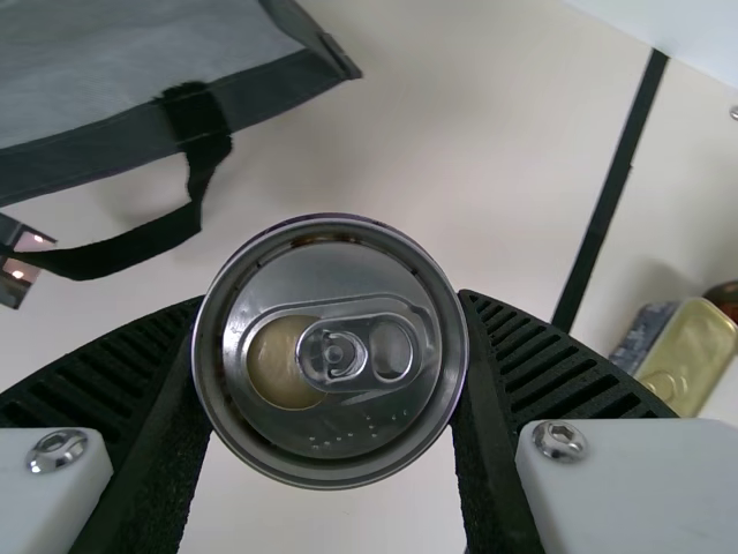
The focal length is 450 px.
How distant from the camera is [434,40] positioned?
391 millimetres

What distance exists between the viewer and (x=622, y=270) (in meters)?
0.39

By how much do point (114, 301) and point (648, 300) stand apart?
43.8cm

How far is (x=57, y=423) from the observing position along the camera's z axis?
7.2 cm

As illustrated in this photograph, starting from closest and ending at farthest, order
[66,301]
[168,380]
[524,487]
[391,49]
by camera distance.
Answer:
[524,487] < [168,380] < [66,301] < [391,49]

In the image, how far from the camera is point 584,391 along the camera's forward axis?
7.9cm

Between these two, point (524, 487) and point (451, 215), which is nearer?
point (524, 487)

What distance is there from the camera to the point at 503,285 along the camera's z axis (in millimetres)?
376

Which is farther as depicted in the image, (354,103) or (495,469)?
(354,103)

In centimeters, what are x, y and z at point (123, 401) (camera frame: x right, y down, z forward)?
(-4.3, 2.2, 7.9)

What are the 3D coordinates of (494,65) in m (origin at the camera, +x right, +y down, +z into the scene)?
(0.109, -0.185, 0.395)

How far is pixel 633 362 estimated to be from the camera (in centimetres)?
34.6

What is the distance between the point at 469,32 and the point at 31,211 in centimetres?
38.6

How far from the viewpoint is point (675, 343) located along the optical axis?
0.34 m

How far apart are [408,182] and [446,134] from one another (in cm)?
5.5

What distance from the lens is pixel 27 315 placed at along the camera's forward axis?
1.088 feet

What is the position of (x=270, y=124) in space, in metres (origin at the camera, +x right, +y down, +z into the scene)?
(-0.081, -0.124, 0.369)

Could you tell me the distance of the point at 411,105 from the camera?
38.3cm

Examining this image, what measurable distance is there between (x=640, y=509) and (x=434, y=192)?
338mm

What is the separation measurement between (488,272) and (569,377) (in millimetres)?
299

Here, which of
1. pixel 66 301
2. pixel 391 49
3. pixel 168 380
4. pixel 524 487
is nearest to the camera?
pixel 524 487

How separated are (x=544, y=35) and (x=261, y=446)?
440 mm

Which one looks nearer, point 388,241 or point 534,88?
point 388,241
